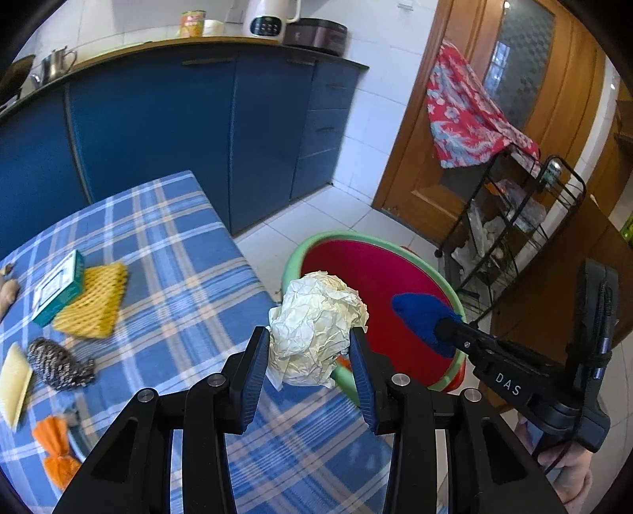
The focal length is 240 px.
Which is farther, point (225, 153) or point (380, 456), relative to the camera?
point (225, 153)

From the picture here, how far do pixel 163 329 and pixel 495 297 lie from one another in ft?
4.463

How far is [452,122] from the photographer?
0.783m

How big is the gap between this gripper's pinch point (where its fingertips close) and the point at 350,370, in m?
0.092

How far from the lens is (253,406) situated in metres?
0.080

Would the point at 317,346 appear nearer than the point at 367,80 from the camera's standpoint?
Yes

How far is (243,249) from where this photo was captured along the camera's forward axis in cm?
100.6

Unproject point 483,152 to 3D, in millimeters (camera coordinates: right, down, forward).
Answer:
(676, -462, 697)

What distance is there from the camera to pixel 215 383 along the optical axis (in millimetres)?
73

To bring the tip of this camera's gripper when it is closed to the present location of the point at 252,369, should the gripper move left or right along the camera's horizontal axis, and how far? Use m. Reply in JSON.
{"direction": "left", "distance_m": 0.022}

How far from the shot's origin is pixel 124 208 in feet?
0.885

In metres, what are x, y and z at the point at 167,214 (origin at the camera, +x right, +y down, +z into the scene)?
(-0.188, -0.073, 0.275)

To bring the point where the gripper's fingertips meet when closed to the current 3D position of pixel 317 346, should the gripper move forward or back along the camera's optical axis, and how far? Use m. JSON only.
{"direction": "back", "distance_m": 0.019}

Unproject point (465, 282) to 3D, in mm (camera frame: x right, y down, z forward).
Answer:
(593, 46, 802)

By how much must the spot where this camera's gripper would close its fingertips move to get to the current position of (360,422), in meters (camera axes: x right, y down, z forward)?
(0.039, 0.084, 0.031)

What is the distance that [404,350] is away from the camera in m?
0.384

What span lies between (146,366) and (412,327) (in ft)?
0.775

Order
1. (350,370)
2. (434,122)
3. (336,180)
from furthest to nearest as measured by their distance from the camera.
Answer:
(336,180)
(434,122)
(350,370)

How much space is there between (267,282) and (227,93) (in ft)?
2.234

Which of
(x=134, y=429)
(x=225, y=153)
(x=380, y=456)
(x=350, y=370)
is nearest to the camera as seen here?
(x=134, y=429)

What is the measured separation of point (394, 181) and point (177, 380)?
1.336 m

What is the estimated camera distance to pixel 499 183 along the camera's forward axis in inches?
27.95

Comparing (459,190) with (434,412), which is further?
(459,190)

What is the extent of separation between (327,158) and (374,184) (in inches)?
12.23

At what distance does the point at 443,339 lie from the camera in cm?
18.4

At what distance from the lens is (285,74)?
0.642 metres

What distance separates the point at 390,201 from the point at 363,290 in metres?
1.064
